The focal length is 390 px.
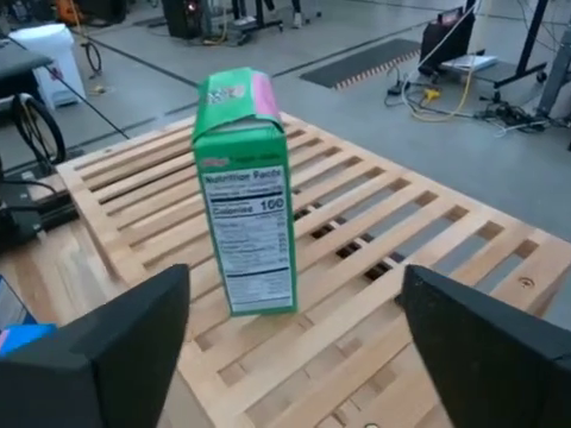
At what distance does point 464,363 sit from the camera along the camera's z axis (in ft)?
0.26

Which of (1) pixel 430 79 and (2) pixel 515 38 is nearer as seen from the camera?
(1) pixel 430 79

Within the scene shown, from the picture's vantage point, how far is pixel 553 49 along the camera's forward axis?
3096 millimetres

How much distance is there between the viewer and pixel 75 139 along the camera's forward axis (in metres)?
2.72

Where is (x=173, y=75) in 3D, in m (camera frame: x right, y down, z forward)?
(-1.084, -1.332, 3.616)

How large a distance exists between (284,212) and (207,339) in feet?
0.33

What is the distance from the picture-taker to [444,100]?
2.88 m

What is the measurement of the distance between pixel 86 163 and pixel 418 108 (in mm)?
2734

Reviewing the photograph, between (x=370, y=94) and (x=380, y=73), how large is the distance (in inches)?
19.16

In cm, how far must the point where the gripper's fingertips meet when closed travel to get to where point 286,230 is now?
8.1

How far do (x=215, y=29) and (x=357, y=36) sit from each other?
1.60 m

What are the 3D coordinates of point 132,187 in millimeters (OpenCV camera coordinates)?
(-147, -26, 358)

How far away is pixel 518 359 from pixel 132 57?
4.73 m

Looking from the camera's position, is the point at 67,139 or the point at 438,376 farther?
the point at 67,139

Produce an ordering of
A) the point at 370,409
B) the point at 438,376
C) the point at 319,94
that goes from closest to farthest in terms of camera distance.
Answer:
the point at 438,376
the point at 370,409
the point at 319,94

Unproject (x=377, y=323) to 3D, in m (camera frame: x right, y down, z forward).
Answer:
(0.061, 0.074, 0.259)

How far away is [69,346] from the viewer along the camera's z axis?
0.06 meters

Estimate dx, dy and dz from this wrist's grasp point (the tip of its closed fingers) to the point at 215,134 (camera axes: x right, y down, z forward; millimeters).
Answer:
(-33, -52, 50)

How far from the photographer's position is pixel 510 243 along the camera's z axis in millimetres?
273

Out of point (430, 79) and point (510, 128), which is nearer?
point (510, 128)

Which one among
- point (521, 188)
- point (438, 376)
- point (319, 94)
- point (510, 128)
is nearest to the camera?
point (438, 376)

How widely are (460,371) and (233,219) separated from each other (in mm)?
121

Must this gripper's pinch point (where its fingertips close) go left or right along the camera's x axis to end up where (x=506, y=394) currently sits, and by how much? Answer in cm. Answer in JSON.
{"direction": "right", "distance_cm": 3.5}

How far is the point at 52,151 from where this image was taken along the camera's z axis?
1.37 metres

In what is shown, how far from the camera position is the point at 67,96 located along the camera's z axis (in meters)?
3.21

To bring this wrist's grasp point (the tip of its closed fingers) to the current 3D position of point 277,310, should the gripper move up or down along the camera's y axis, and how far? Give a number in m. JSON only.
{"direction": "down", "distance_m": 0.039}

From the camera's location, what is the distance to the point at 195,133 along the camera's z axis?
16.4 cm
